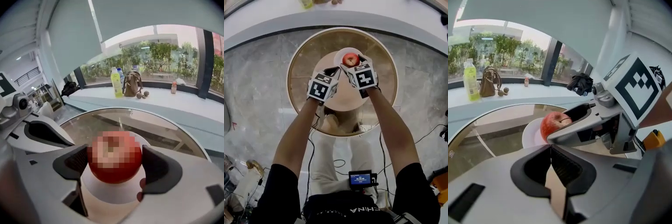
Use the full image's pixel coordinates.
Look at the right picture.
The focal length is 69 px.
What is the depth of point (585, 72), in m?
1.353
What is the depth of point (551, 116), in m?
0.154
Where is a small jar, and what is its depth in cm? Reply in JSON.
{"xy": [526, 79], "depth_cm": 64.6}
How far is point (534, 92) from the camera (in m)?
0.628
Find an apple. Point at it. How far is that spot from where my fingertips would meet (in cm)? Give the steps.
Where the fingertips would meet: at (556, 143), depth ~ 11.0 cm
Apple: at (552, 124), depth ~ 14.0 cm
Ahead = object depth - fingertip depth = 14.0 - 11.0 = 3.0 cm
Right of the fingertips ~ -0.7 cm
Down from the fingertips ~ -2.6 cm
Distance = sqrt(ahead**2 + right**2 + down**2) = sqrt(3.0**2 + (-0.7)**2 + (-2.6)**2) = 4.0 cm
